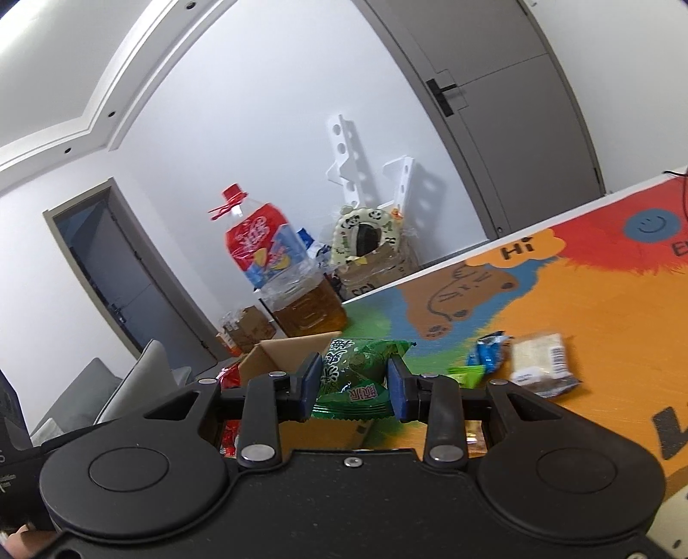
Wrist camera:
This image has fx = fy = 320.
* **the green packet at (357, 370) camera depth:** 0.13 meters.
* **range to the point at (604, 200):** 0.40 meters.
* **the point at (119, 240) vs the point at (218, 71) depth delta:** 0.68 meters.
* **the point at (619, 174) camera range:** 1.18 meters.
